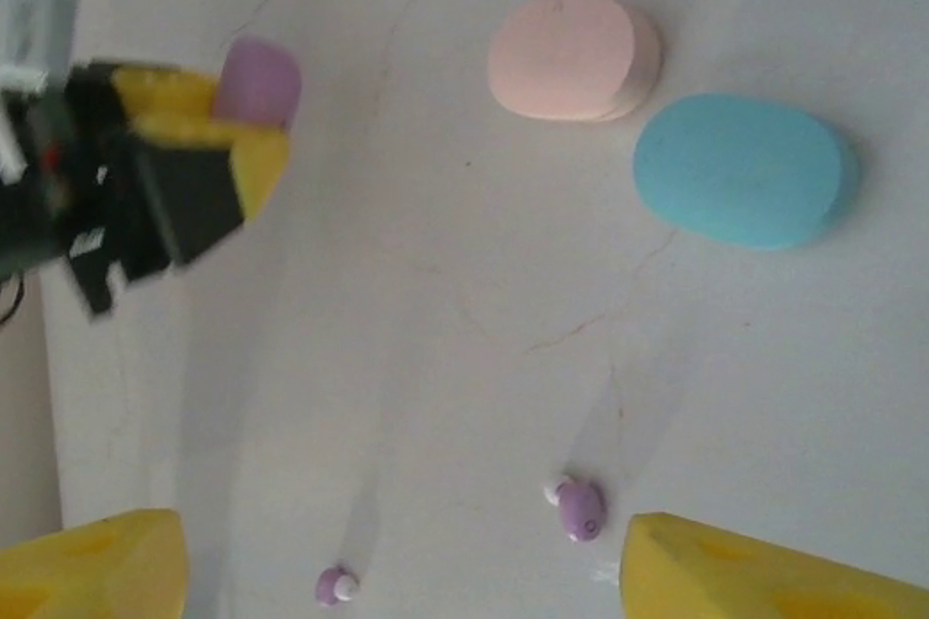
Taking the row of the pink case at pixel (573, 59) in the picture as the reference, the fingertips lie below it.
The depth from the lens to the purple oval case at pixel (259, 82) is 29 cm.
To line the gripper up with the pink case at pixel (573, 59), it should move 6 cm right and 4 cm up.
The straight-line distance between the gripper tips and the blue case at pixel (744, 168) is 16 cm.
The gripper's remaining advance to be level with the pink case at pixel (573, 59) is 17 cm.
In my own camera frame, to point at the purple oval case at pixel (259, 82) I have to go up.
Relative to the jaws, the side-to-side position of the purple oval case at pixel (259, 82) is 6 cm left.
